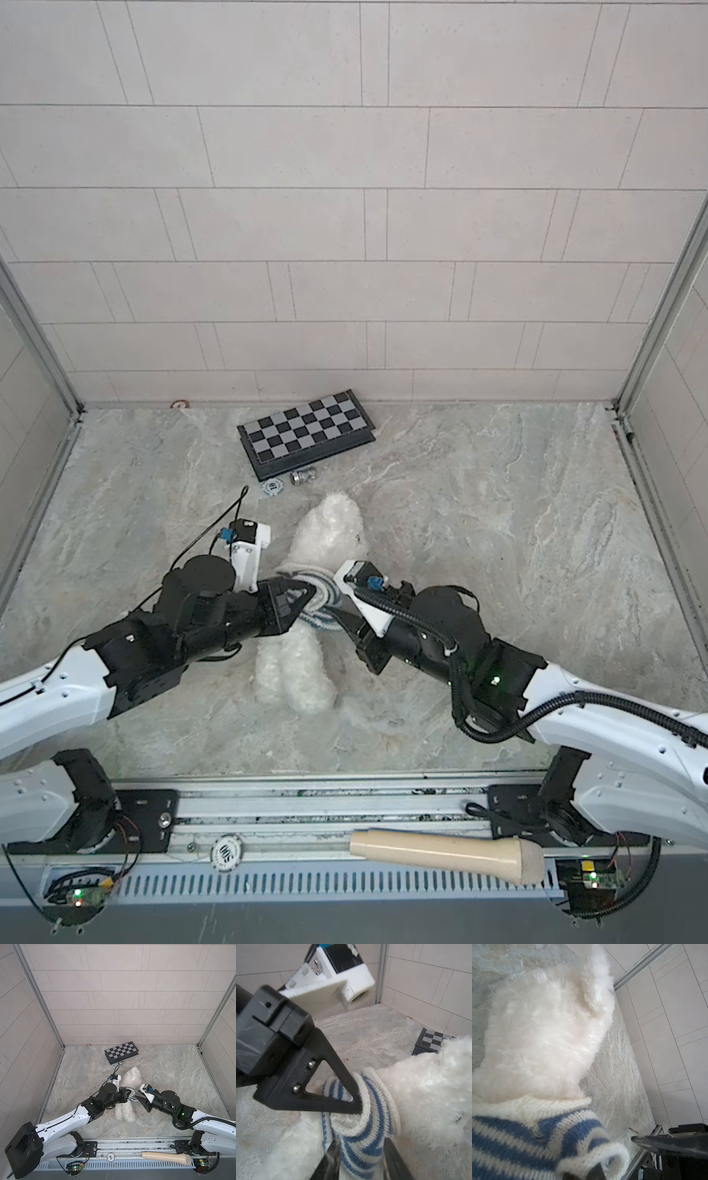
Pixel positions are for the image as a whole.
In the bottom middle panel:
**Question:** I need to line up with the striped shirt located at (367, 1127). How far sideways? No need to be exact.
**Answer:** 9 mm to the right

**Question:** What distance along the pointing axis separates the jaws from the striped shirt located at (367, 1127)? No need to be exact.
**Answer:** 27 mm

